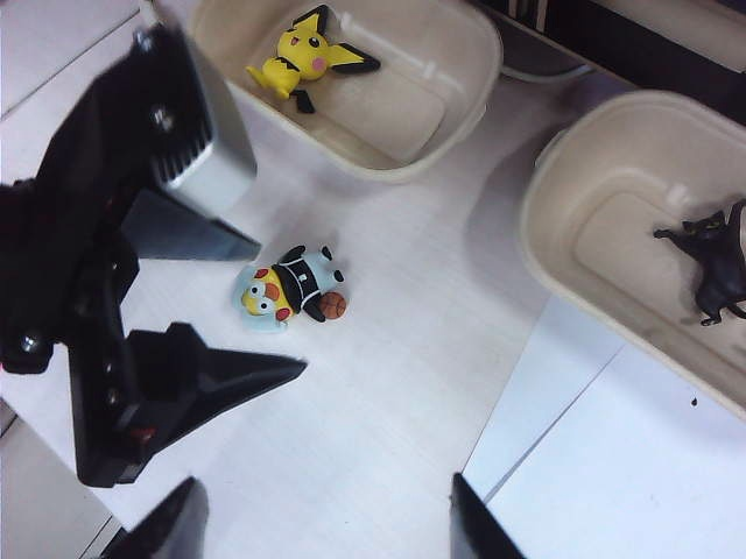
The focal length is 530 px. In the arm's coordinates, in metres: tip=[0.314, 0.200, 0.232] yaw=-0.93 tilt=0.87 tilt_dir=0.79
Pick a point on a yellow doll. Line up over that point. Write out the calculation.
Yellow doll: pixel (305, 56)
Going straight down, the gripper lands at: (432, 461)
Error right in the image: about -0.077 m
Error up in the image: about 0.245 m
Image right, in the arm's axes = (cos(yaw), sin(yaw)) = (cos(-0.93), sin(-0.93)) = (0.598, -0.802)
Image up, in the arm's axes = (-sin(yaw), cos(yaw)) = (0.802, 0.598)
Move = error right * image right + error up * image up = -0.077 * (0.598, -0.802) + 0.245 * (0.802, 0.598) = (0.150, 0.208) m
New position = tip + move = (0.314, 0.200) + (0.150, 0.208) = (0.464, 0.408) m
Length of the move = sqrt(0.150^2 + 0.208^2) = 0.256 m
Lined up before moving (within 0.02 m)? 0.256 >= 0.02, so no
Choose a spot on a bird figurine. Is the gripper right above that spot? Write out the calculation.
Bird figurine: pixel (294, 291)
Going straight down, the gripper lands at: (432, 461)
Error right in the image: about -0.073 m
Error up in the image: about 0.087 m
Image right, in the arm's axes = (cos(yaw), sin(yaw)) = (cos(-0.93), sin(-0.93)) = (0.598, -0.802)
Image up, in the arm's axes = (-sin(yaw), cos(yaw)) = (0.802, 0.598)
Move = error right * image right + error up * image up = -0.073 * (0.598, -0.802) + 0.087 * (0.802, 0.598) = (0.026, 0.111) m
New position = tip + move = (0.314, 0.200) + (0.026, 0.111) = (0.340, 0.311) m
Length of the move = sqrt(0.026^2 + 0.111^2) = 0.114 m
Lined up (within 0.02 m)? 0.114 >= 0.02, so no
